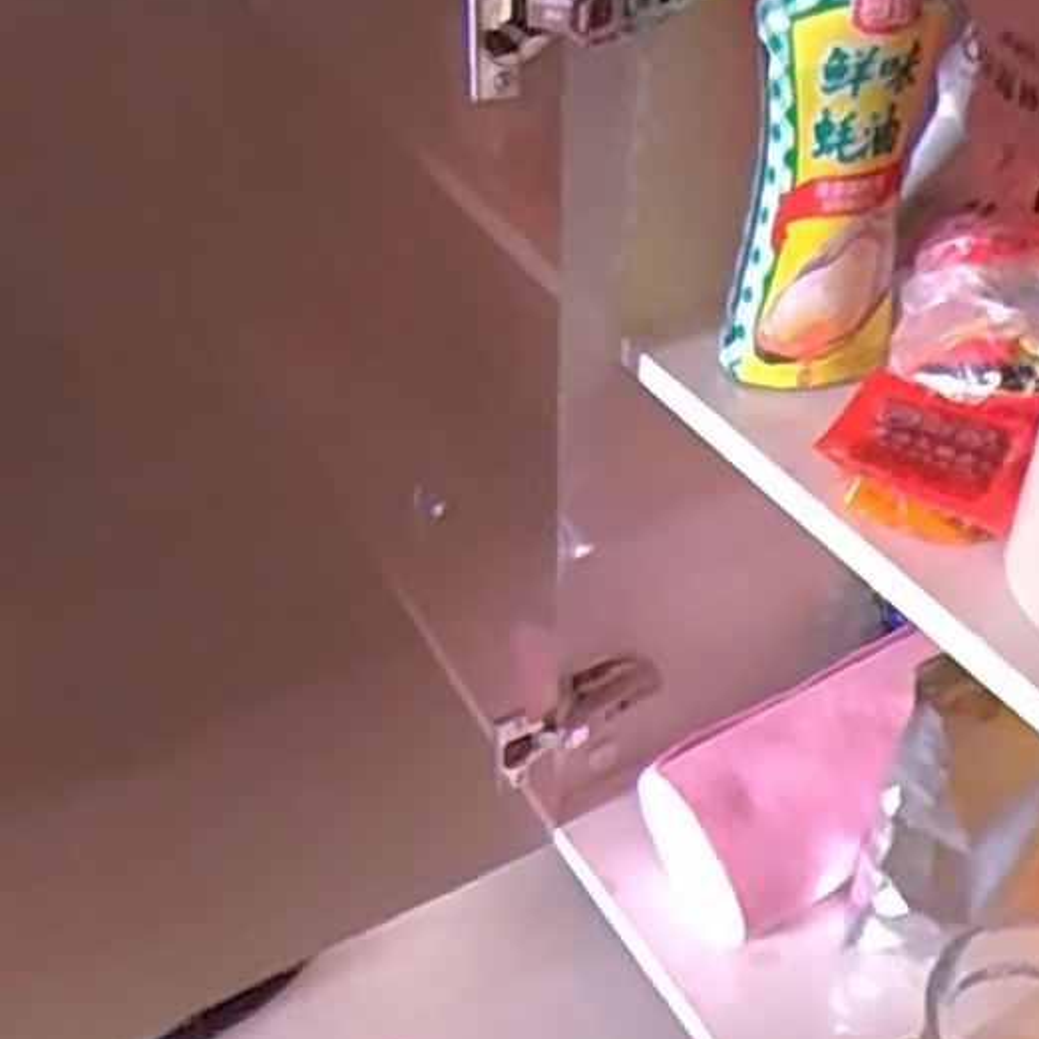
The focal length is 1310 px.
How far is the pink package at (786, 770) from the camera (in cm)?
82.1
